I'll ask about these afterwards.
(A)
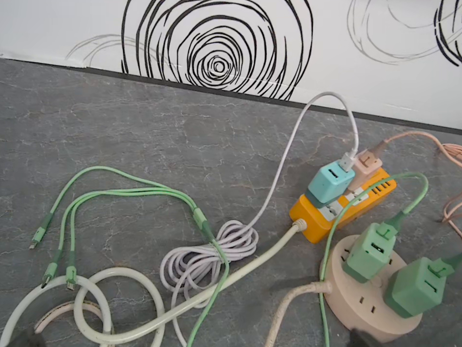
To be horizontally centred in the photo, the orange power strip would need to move left.
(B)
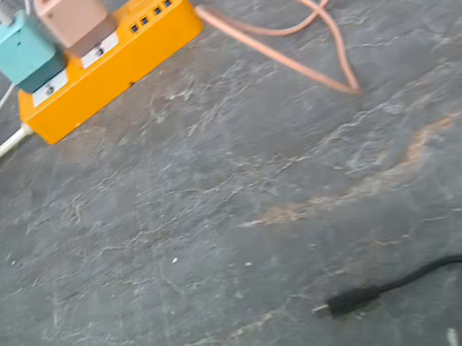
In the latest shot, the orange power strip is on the left.
